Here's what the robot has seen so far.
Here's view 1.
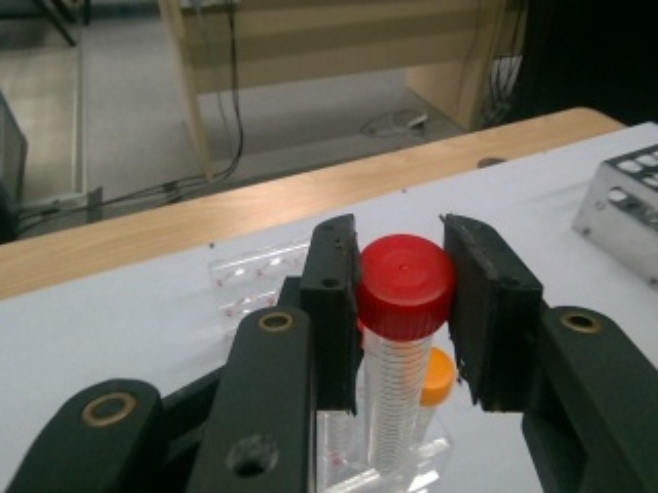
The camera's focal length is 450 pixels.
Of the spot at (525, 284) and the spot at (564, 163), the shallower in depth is the spot at (525, 284).
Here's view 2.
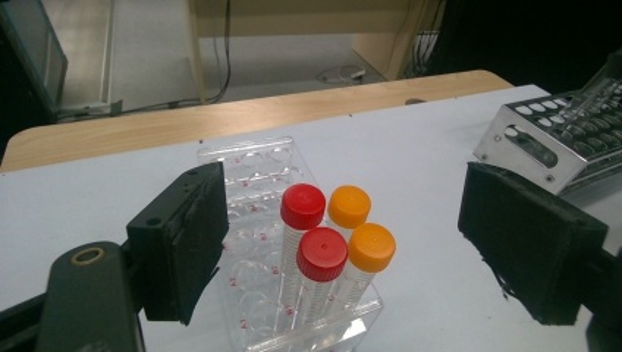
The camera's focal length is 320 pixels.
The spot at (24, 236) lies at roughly 255 millimetres from the camera.
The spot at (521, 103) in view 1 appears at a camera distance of 1478 millimetres.
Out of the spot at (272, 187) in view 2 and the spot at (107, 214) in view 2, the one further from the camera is the spot at (107, 214) in view 2.
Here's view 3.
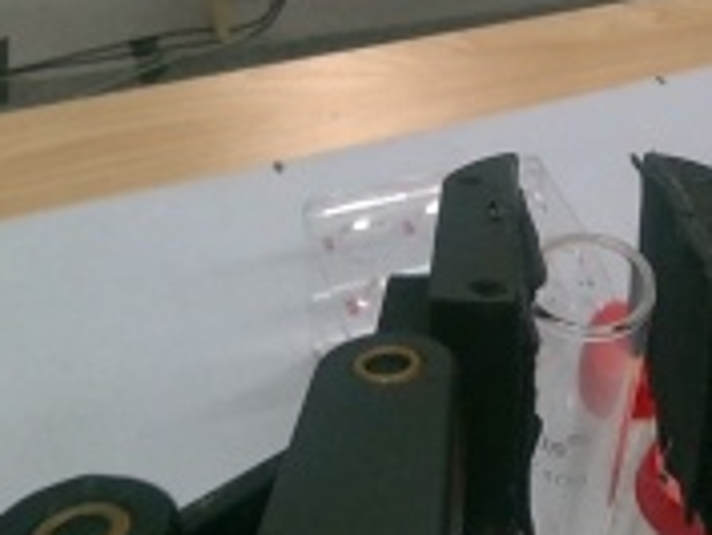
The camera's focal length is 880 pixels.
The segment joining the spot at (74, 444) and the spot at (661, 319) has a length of 241 millimetres.
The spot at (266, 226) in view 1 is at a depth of 450 millimetres.
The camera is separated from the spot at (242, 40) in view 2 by 2240 millimetres.
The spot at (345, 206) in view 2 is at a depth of 157 millimetres.
